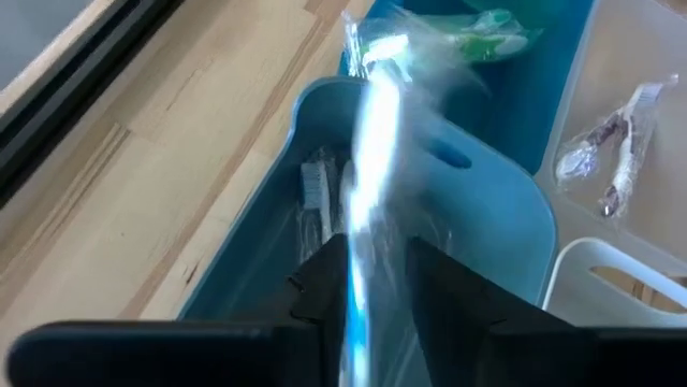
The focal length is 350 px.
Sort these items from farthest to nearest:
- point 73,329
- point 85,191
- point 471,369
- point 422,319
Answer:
point 85,191
point 422,319
point 471,369
point 73,329

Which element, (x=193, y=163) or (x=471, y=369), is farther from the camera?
(x=193, y=163)

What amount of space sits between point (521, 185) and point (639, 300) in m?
0.11

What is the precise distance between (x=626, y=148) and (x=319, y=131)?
204 mm

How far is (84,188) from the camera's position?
20.2cm

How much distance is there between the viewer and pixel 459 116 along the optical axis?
26.3 centimetres

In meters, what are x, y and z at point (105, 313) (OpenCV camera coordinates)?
(-0.132, 0.065, 0.190)

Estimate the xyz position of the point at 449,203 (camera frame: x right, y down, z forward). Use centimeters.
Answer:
(6.6, 0.5, 22.0)

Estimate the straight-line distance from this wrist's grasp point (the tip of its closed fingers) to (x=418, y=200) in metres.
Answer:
0.12

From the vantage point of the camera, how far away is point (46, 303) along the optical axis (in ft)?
0.61

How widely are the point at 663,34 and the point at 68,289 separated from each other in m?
0.44

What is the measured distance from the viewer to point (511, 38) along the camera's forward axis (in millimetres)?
252

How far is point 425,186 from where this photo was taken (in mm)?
218

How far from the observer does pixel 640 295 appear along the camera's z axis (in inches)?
8.09

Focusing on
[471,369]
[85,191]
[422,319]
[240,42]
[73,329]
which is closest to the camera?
[73,329]

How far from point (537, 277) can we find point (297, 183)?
0.460 ft

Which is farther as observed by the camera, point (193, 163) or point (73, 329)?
point (193, 163)

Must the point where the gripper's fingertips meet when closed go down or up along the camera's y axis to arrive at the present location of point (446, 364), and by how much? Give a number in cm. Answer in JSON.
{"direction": "down", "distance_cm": 1.7}

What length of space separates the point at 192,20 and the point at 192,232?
0.488 ft

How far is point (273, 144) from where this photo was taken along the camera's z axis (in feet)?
0.77

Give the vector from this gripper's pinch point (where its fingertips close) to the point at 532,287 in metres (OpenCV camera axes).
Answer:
(0.079, 0.024, 0.054)

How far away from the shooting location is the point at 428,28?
0.20 m

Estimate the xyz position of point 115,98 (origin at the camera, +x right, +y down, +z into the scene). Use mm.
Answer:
(-145, -62, 217)

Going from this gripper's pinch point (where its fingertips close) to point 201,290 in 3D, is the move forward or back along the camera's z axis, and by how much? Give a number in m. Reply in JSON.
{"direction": "forward", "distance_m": 0.050}

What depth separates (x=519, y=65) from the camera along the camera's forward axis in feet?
0.89

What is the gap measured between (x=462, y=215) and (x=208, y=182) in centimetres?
16.1

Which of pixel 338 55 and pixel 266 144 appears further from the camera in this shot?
pixel 338 55
